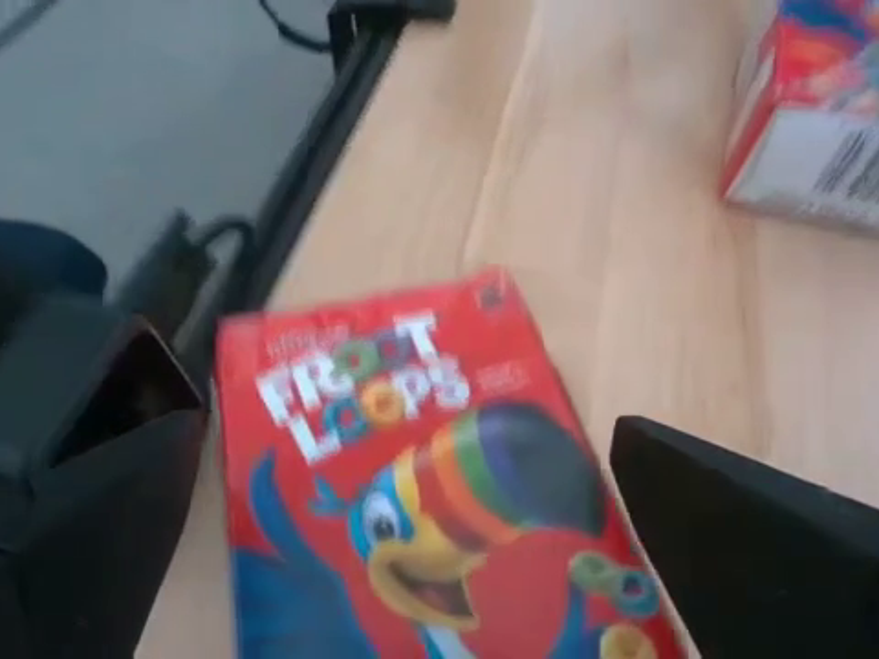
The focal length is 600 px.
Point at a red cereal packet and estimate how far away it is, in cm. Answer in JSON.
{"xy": [422, 495], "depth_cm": 11.2}
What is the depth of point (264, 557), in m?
0.107
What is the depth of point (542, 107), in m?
0.245
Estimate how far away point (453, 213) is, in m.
0.213
